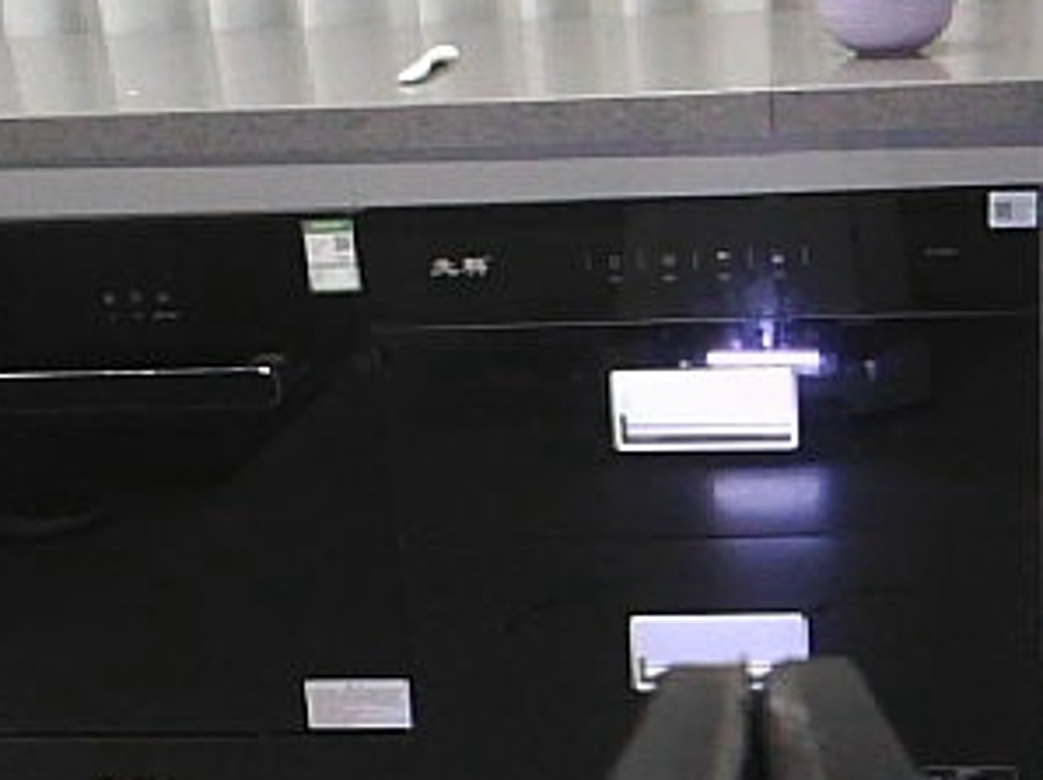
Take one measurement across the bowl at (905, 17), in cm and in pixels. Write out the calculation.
Actual size ≈ 11.1 cm
Edge pixels: (824, 17), (950, 17)
Size in the image = 950 - 824 = 126 px
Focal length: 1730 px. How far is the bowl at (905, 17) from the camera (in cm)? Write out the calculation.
Depth = focal length · actual size / size in the image = 1730 · 11.1 / 126 = 152.4 cm
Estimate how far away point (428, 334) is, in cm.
151.6
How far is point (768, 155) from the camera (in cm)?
143.8
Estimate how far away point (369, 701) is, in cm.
163.6
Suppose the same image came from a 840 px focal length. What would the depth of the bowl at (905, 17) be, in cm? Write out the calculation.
Depth = focal length · actual size / size in the image = 840 · 11.1 / 126 = 74.0 cm
